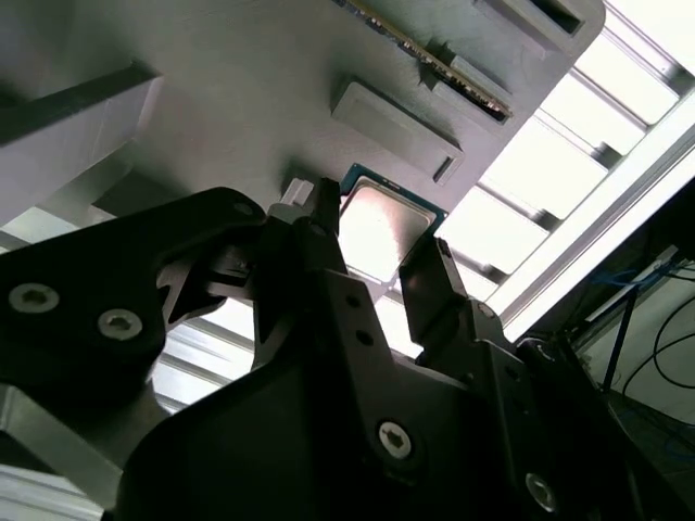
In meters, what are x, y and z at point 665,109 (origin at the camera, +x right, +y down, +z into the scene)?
(0.142, -0.066, 0.189)

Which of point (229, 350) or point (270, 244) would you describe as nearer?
point (270, 244)

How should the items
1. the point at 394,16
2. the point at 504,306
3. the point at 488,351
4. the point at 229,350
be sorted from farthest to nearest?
the point at 229,350, the point at 504,306, the point at 394,16, the point at 488,351

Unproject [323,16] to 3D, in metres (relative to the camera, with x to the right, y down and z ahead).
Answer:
(-0.009, -0.094, 0.165)

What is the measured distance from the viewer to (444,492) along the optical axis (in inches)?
2.53

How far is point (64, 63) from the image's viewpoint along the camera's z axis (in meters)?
0.176

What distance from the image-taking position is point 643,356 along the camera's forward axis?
1.242 metres

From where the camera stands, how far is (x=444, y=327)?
127mm

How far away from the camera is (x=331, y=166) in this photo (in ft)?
0.648

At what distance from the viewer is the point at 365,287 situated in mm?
94

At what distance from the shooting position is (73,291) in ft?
0.220

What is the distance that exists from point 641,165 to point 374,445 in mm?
210

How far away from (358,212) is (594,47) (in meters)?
0.126

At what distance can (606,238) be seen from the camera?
0.733 ft

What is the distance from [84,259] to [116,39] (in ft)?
0.458

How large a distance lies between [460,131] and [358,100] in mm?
48

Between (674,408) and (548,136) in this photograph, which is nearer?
(548,136)

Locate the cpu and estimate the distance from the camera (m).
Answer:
(381,231), 0.149 m
